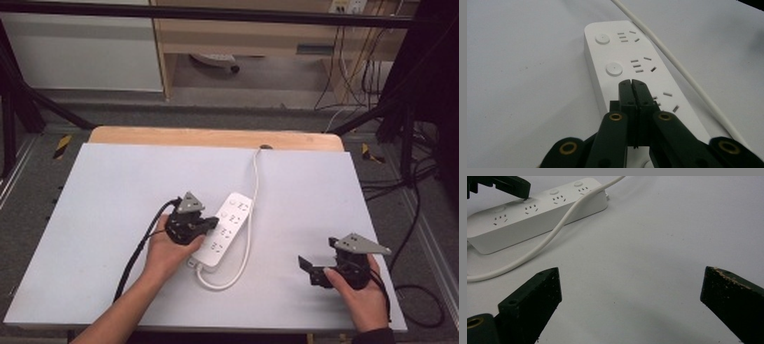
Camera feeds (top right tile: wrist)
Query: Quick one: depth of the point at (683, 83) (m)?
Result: 0.17 m
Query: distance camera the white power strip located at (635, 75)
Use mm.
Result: 135 mm
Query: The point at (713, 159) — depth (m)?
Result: 0.05 m
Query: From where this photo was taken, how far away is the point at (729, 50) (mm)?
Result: 222 mm
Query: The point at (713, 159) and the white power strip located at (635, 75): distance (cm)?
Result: 9 cm
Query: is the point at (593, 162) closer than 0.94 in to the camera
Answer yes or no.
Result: no
